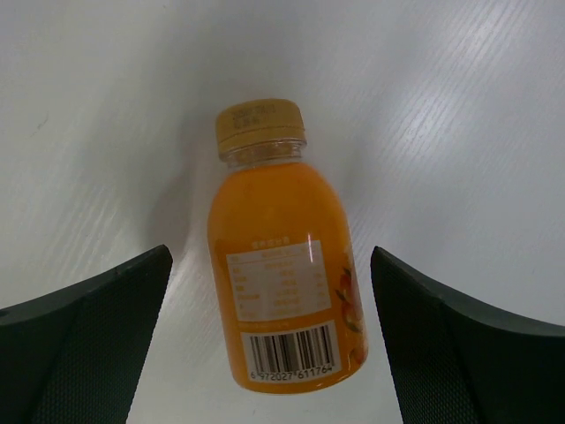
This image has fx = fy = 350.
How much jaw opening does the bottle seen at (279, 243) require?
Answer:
5.8 cm
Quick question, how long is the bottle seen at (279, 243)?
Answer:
11.6 cm
